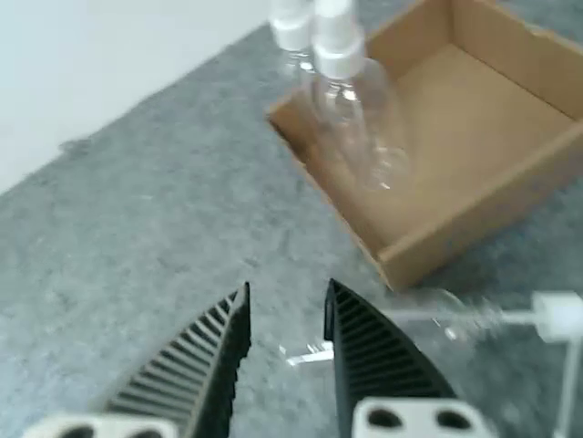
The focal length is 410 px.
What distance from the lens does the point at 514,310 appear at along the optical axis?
228 millimetres

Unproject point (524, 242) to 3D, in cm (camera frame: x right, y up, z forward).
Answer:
(13.8, -1.2, 24.3)

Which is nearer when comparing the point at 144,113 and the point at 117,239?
the point at 117,239

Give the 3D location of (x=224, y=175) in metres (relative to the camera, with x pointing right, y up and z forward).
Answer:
(-0.060, 0.041, 0.370)

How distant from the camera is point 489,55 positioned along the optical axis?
0.305 meters

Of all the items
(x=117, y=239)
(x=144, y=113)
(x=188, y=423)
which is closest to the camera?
(x=188, y=423)

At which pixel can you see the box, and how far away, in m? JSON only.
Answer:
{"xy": [475, 147], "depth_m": 0.283}

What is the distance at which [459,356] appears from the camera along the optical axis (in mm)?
228

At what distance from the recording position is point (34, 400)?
1.109ft

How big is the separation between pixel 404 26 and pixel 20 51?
371 mm

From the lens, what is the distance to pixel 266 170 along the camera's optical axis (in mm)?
353

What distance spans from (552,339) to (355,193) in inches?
5.90

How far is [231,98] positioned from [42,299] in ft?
0.879

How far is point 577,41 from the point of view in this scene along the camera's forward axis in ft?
0.957

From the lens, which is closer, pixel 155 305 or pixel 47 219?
pixel 155 305

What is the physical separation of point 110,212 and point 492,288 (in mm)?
346

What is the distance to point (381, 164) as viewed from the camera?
1.001ft

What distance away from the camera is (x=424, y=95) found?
1.054 feet
